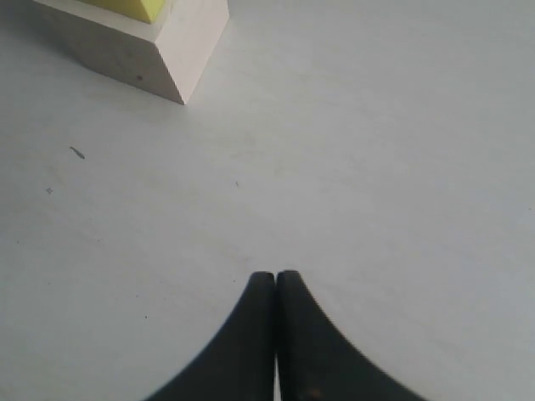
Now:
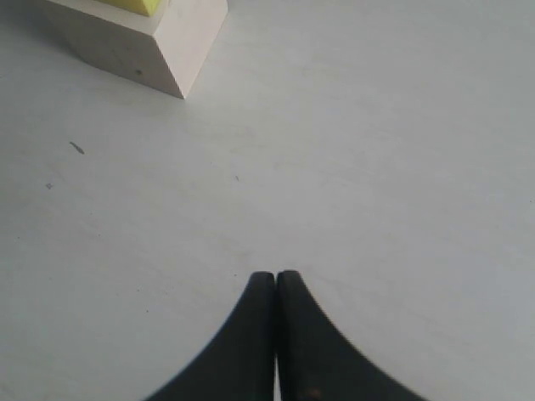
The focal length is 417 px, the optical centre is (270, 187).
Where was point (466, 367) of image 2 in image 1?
[463, 374]
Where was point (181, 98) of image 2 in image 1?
[181, 104]
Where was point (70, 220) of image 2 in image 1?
[69, 224]
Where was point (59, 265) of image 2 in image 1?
[58, 269]
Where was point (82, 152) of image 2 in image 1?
[83, 157]
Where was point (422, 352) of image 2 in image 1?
[420, 358]
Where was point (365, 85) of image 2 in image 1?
[364, 92]
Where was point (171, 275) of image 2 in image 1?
[170, 280]
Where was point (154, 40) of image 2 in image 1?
[155, 47]
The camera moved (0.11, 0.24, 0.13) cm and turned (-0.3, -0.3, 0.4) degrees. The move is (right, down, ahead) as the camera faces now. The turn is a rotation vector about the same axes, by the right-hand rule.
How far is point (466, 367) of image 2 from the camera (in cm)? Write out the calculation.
In image 1: (463, 374)
Lens distortion: small
With the camera's turn undone = (463, 374) rotated by (0.3, 0.3, -0.4) degrees = (466, 370)
Shift in y = 370 - 367 = 3 px, too small to triangulate
Depth by eye: about 26.1 cm
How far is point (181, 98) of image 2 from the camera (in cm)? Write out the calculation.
In image 1: (181, 104)
Lens distortion: small
With the camera's turn undone = (181, 104) rotated by (0.3, 0.3, -0.4) degrees = (183, 102)
Shift in y = 102 - 98 = 4 px, too small to triangulate
Depth by eye: about 31.0 cm
